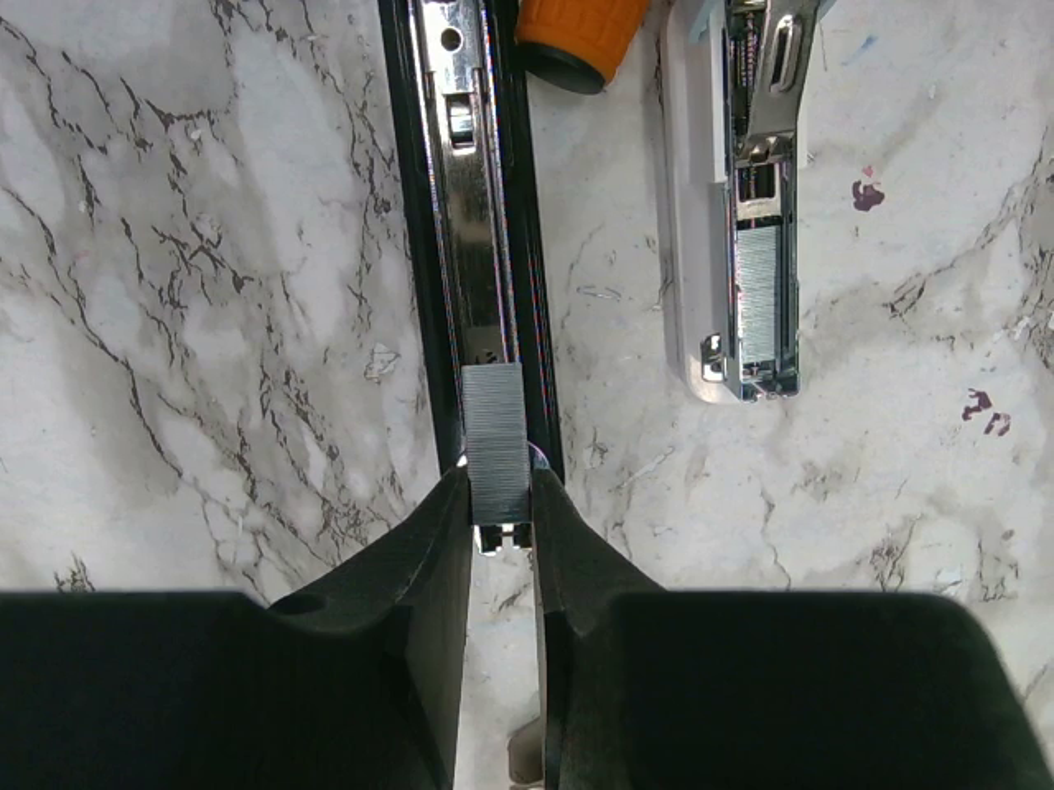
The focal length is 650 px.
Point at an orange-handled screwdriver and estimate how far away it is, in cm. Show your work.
Pixel: (572, 40)
Endpoints: (521, 46), (628, 46)
Apparent span = 628 - 521 = 107 px
Physical span ~ 2.3 cm
Depth = focal length * physical span / apparent span = 650 * 2.3 / 107 = 14.0 cm
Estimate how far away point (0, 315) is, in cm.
17.0
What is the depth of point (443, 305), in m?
0.16
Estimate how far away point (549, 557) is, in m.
0.09
